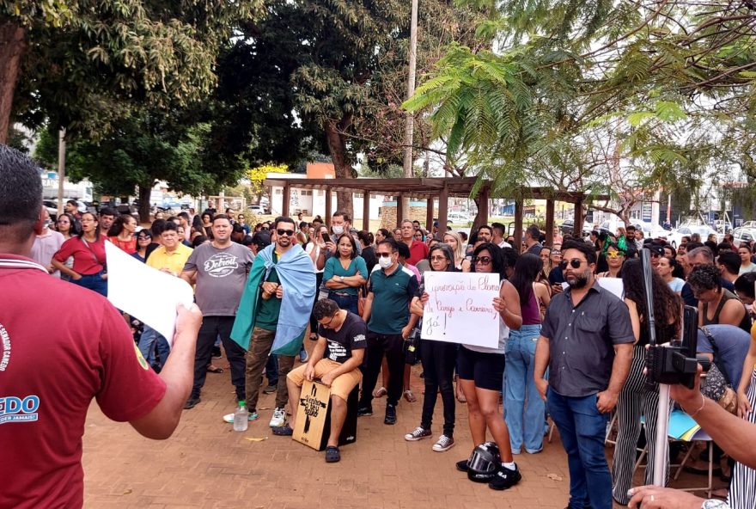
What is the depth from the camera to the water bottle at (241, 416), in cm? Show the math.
Edge pixels: (243, 401), (239, 431)
Real span across the line of sight ≈ 30.8 cm
Apparent span = √((243 − 239)² + (431 − 401)²) = 30 px
Focal length ≈ 600 px
Distance = focal length × real span ÷ apparent span = 600 × 30.8 ÷ 30 = 616.0 cm
